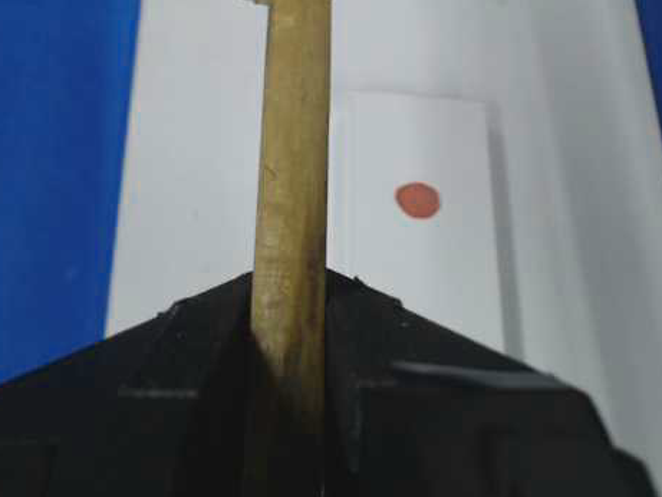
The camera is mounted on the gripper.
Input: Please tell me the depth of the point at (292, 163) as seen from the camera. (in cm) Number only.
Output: 13.4
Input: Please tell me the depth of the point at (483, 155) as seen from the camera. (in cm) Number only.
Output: 36.7
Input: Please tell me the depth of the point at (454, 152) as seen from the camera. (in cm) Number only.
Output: 36.5
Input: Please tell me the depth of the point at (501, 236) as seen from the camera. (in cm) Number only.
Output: 36.5
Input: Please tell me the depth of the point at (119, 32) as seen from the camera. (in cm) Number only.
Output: 39.1
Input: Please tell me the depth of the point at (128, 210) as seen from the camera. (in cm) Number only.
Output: 35.1
